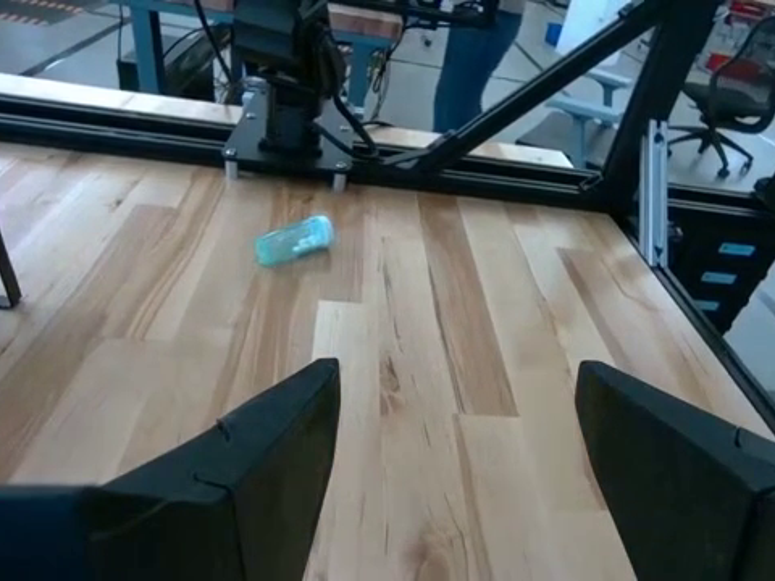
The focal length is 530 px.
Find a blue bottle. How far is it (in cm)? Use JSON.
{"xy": [305, 236], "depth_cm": 42.3}
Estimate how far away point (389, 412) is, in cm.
31.4
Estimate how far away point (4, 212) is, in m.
0.408
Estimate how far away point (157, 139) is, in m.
0.523
